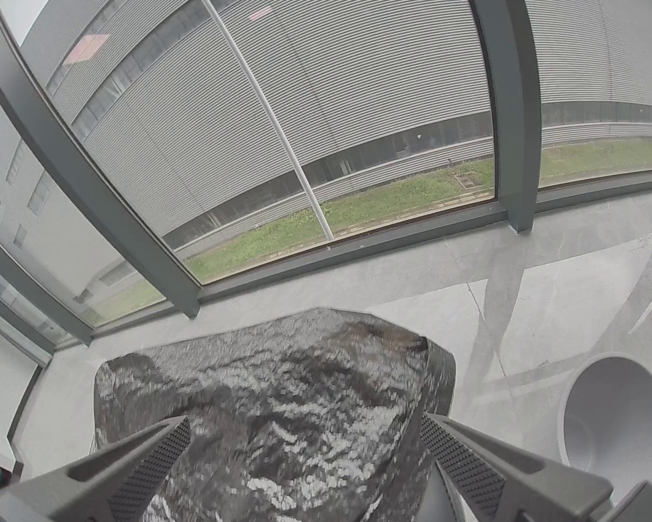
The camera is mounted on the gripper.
Work out how far point (448, 294) is from the camera's viewpoint.

738 millimeters.

Work out how far point (210, 278) is from the camera's viewpoint.

1053 millimeters.

Work out how far point (94, 347) is from the camera's viewpoint.

1297 millimeters.

Work out how far point (495, 389) is from the camera's viewpoint.

473 millimeters.

Work out how far point (257, 264) is from the camera's viewpoint.

1018 millimeters.

Work out how far point (499, 277) is from the camera's viewpoint.

714 millimeters.

